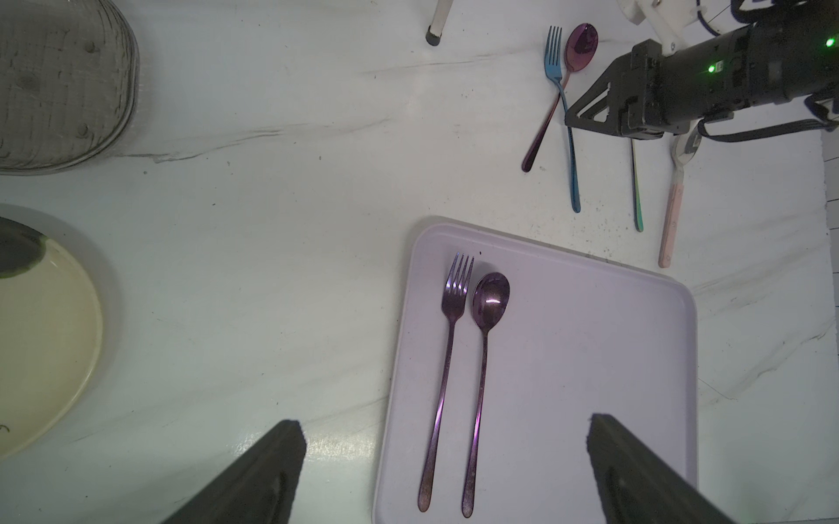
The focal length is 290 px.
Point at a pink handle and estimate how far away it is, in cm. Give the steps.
Pixel: (674, 202)
Opposite edges: (663, 267), (677, 184)
Size in pixels = √((677 − 663)² + (267 − 184)²) = 84 px
Real size ≈ 11.7 cm
Depth = focal length × real size ÷ size in pixels = 290 × 11.7 ÷ 84 = 40.4 cm
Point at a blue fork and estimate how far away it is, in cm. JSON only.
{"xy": [555, 35], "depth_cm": 37.0}
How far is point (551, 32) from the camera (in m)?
0.370
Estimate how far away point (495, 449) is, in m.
0.289
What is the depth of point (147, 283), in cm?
21.8
